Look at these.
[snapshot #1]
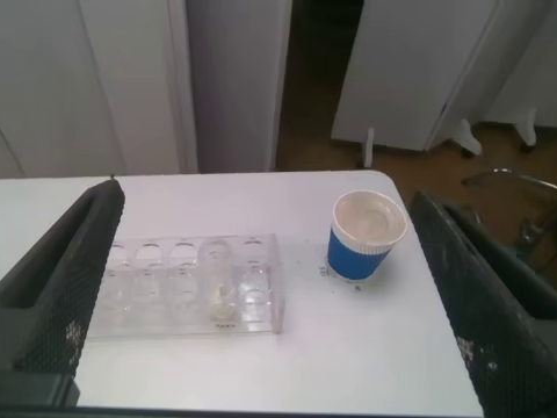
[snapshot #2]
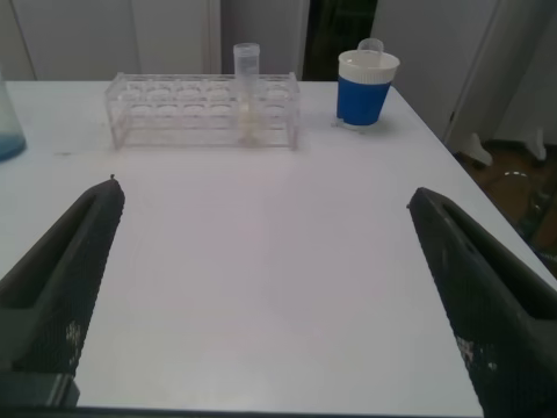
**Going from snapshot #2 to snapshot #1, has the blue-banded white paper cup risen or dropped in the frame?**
Dropped.

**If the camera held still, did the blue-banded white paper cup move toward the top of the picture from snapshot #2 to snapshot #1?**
No.

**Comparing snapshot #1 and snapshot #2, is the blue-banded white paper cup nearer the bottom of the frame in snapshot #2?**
No.

